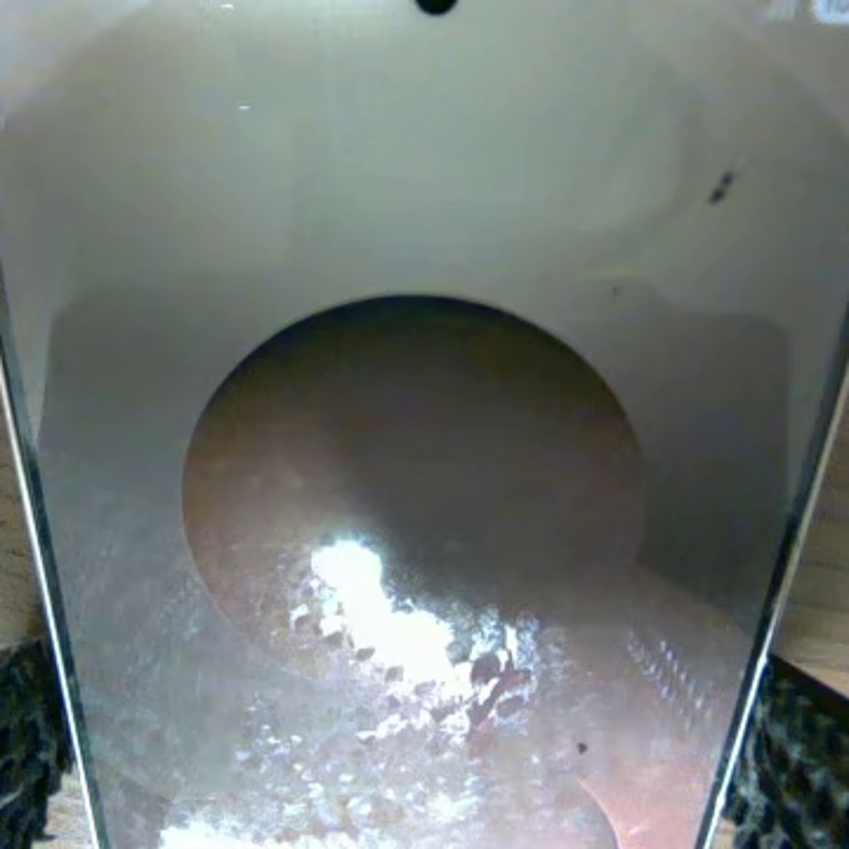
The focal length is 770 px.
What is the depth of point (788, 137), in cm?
6.1
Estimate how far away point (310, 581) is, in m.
0.078
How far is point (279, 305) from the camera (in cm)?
6.7
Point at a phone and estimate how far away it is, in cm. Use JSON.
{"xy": [430, 255], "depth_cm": 6.5}
